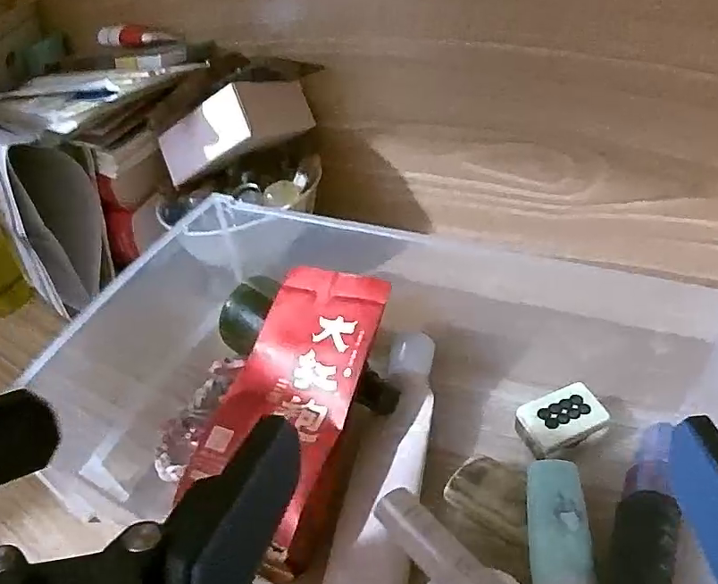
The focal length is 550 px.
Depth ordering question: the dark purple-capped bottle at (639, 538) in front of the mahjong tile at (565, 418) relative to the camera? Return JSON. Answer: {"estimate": true}
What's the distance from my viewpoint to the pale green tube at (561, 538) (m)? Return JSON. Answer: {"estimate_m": 0.171}
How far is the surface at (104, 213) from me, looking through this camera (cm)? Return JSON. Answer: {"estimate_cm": 34.5}
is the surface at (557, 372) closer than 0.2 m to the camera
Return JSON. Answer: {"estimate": false}
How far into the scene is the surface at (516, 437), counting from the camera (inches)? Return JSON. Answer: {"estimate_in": 9.0}
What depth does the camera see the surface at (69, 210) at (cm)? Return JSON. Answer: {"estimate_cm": 31.7}
